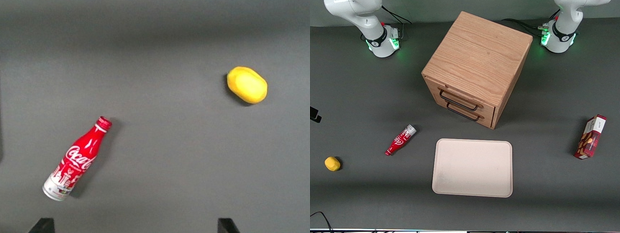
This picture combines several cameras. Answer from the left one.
In three-dimensional space, how far apart are the red cola bottle at 77,160 and point 185,175? 22.1 cm.
At what distance from the camera does point 185,175 appear? 57.4 cm.
Determine whether the red cola bottle at 77,160 is located at a distance greater than 40 cm from the camera. Yes.
How far does the camera sit from point 57,163? 58.6 cm.
how far apart point 178,35 and point 40,194 44.6 cm.
how far between point 57,163 and point 82,171 7.4 cm.
Point 7,159 to point 14,61, how far? 20.9 cm.
